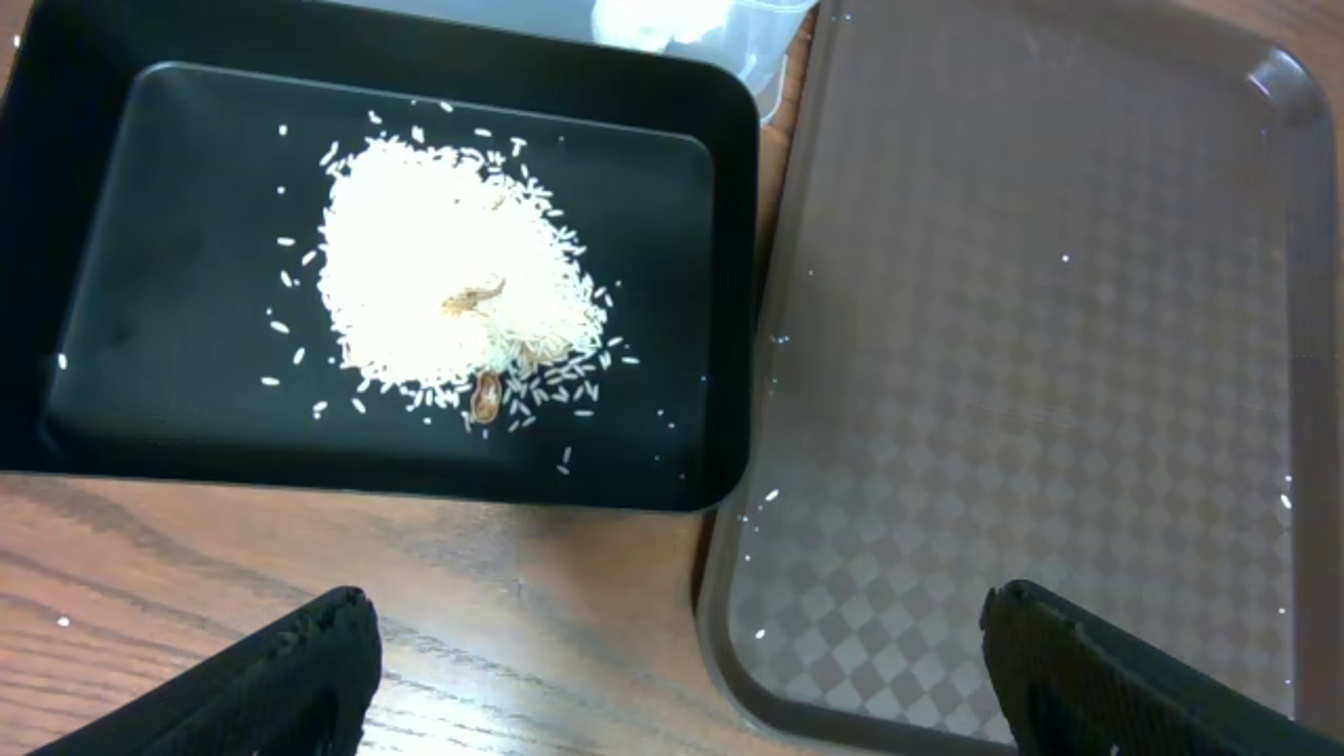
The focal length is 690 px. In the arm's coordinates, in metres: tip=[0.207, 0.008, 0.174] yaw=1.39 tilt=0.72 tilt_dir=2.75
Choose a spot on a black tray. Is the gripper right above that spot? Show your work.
Black tray: at (160, 87)
Spot straight below the gripper: (587, 572)
Gap right in the image ~ -0.188 m
Gap up in the image ~ 0.193 m
Image right, in the arm's axes = (cos(yaw), sin(yaw)) = (cos(1.39), sin(1.39)) = (0.180, 0.984)
Image up, in the arm's axes = (-sin(yaw), cos(yaw)) = (-0.984, 0.180)
Move = gap right * image right + gap up * image up = -0.188 * (0.180, 0.984) + 0.193 * (-0.984, 0.180) = (-0.224, -0.150) m
Target = tip + move = (0.207, 0.008) + (-0.224, -0.150) = (-0.017, -0.142) m
Length of the move = sqrt((-0.224)**2 + (-0.150)**2) = 0.270 m
Lined up (within 0.02 m)? 0.270 >= 0.02, so no
